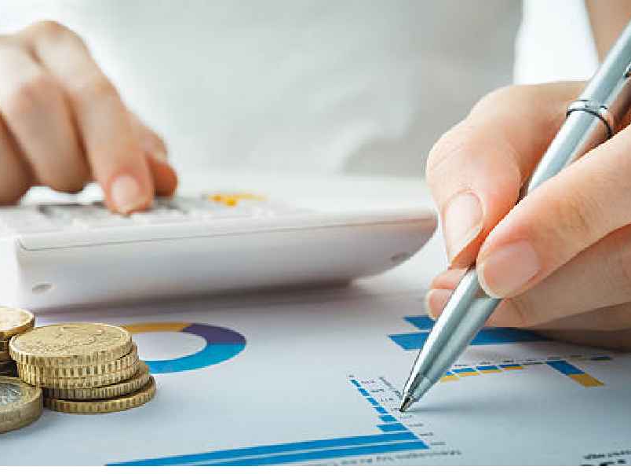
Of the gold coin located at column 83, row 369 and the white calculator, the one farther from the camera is the white calculator.
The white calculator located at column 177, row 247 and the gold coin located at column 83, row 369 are 68 millimetres apart.
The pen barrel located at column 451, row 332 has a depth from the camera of 286 millimetres.
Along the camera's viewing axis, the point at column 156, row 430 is 274 millimetres out.
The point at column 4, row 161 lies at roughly 457 millimetres from the camera.
